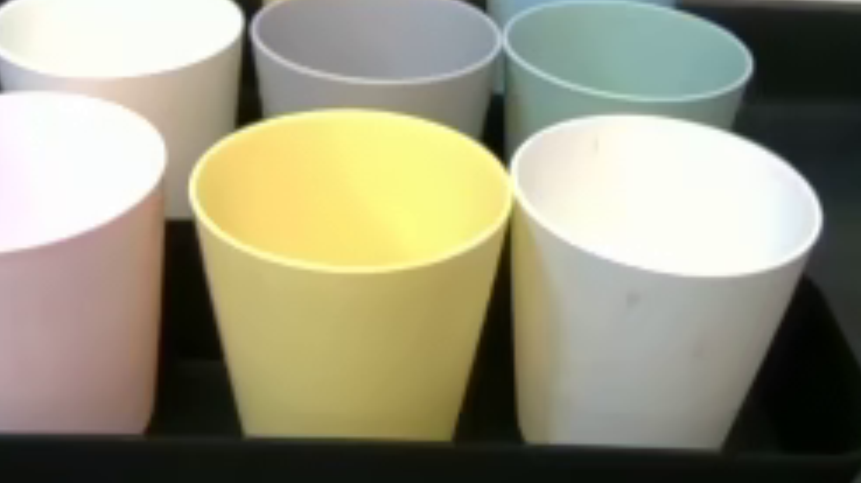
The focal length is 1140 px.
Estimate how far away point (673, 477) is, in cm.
27.1
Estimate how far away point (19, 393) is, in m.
0.267
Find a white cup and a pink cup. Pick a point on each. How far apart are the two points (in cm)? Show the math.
White cup: at (659, 278), depth: about 24.5 cm
Pink cup: at (5, 260), depth: about 24.0 cm
Offset in the image plane: about 14.0 cm
Depth offset = 24.5 - 24.0 = 0.5 cm
Distance = sqrt(offset in the image plane^2 + depth offset^2) = sqrt(14.0^2 + 0.5^2) = 14.0 cm
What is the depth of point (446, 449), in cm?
26.4
